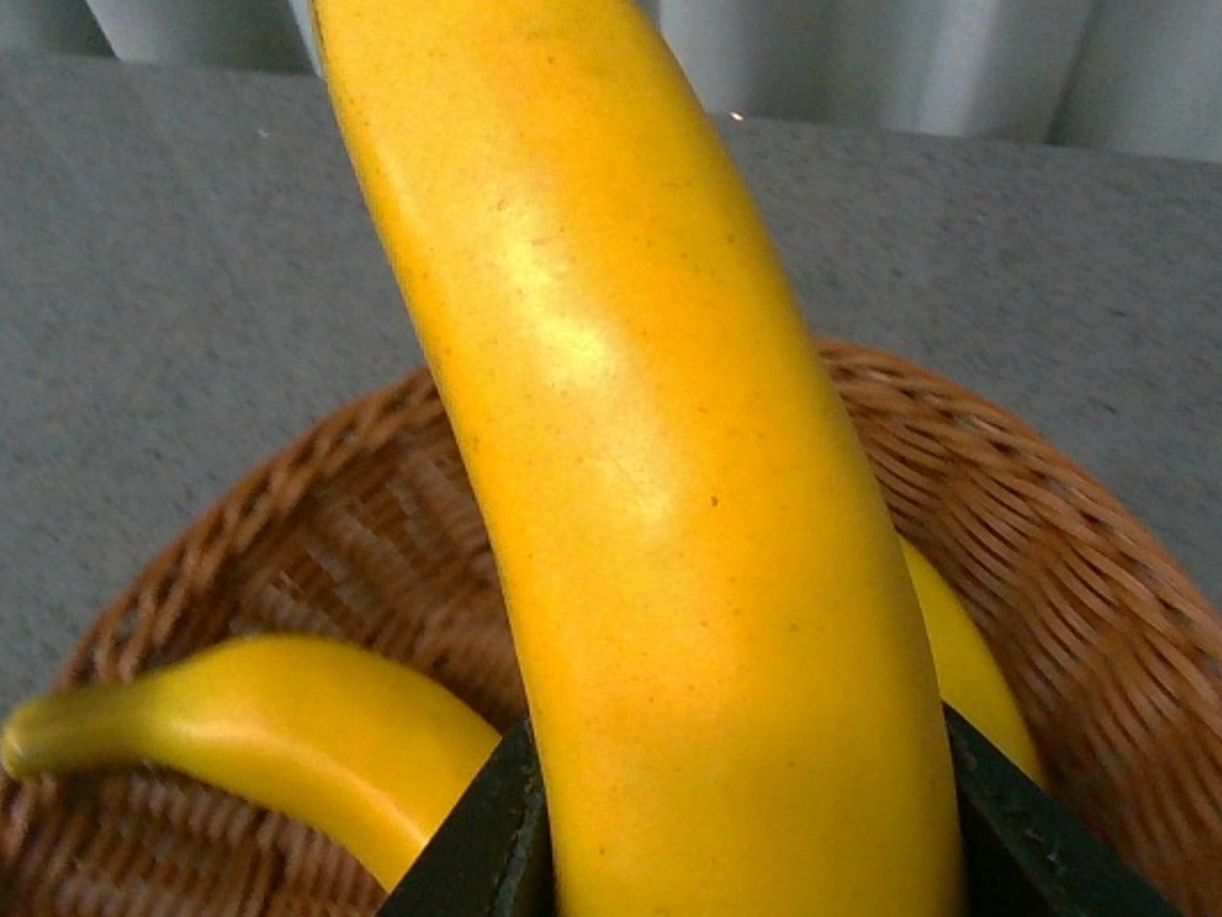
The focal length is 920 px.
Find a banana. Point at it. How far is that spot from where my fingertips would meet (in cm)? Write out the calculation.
Where the fingertips would meet: at (697, 723), depth ≈ 10.0 cm
Banana: at (723, 649), depth ≈ 6.9 cm
Ahead = object depth − fingertip depth = 6.9 − 10.0 = -3.1 cm
Right of the fingertips ≈ -0.1 cm
Down from the fingertips ≈ -1.3 cm
Total distance = √(ahead² + right² + down²) = √((-3.1)² + (-0.1)² + (-1.3)²) = 3.4 cm
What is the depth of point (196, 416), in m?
0.321
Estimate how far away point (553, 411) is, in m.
0.074
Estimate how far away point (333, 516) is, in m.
0.230
